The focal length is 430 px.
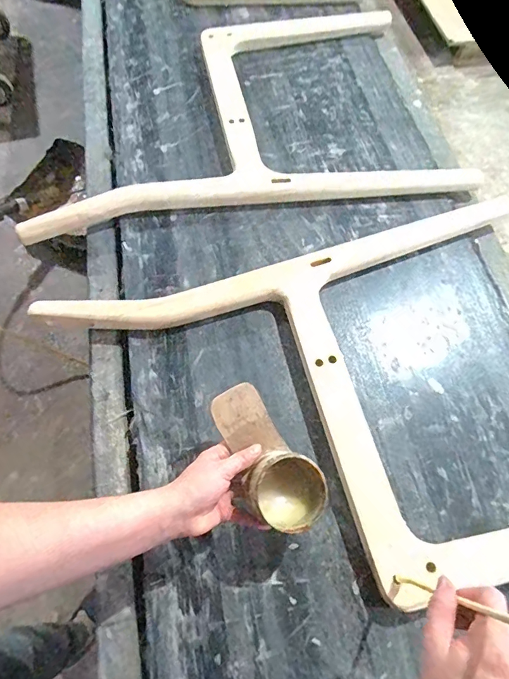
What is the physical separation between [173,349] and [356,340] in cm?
26.9

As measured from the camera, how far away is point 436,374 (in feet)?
2.039

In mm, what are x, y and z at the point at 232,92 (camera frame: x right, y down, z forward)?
(-44, -485, 853)

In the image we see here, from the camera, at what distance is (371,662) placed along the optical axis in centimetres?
46.9

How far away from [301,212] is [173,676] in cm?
67.1

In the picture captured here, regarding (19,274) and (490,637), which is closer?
(490,637)

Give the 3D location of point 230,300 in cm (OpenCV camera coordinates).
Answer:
(-3.5, -5.8, 64.7)

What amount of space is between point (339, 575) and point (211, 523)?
0.175 m

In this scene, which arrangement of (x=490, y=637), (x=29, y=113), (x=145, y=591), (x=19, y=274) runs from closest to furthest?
(x=490, y=637)
(x=145, y=591)
(x=19, y=274)
(x=29, y=113)

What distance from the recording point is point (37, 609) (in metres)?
1.073

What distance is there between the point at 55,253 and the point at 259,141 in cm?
103.4

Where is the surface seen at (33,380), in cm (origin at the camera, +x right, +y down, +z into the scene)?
(-68.6, 12.6, 135.1)

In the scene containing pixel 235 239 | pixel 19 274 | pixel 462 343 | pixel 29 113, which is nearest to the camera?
pixel 462 343

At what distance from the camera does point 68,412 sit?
132.6 cm

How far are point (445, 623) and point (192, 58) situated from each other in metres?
1.045

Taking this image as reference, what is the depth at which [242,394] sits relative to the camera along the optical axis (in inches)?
20.27

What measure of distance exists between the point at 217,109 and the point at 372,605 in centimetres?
83.7

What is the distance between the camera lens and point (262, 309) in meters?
0.651

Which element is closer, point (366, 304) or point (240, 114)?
point (366, 304)

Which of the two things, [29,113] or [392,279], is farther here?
[29,113]

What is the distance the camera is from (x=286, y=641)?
478 mm

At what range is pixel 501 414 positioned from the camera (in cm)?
59.2

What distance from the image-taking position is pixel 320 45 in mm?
956
